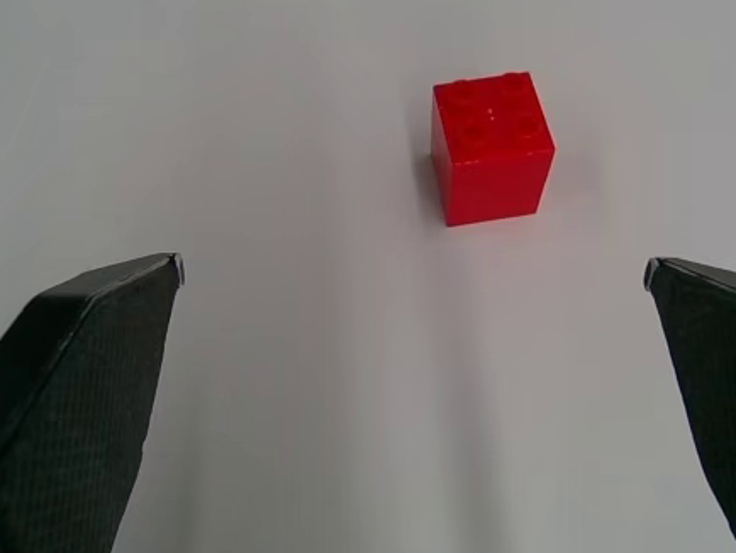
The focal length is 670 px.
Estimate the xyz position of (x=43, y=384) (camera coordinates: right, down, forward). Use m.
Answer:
(-0.030, 0.010, 0.062)

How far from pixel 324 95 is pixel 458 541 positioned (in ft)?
0.526

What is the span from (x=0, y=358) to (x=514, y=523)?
0.150m

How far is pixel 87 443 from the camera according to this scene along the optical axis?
71mm

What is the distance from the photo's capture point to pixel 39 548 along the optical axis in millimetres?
62

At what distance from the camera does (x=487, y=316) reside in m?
0.211

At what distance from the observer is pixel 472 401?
20.0 centimetres

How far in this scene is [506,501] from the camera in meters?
0.185

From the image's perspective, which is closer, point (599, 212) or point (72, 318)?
point (72, 318)

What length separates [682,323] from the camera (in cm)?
9.1

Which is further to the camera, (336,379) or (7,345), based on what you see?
(336,379)

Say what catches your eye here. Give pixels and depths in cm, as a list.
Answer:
- red cube [494, 148]: 18.9 cm

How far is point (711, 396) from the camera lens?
8.3 cm

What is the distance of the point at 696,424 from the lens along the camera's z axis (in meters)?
0.088

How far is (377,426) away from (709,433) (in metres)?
0.124

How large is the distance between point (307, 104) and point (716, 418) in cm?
19.8

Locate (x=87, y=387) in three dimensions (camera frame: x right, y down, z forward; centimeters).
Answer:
(-2.9, 1.1, 7.0)
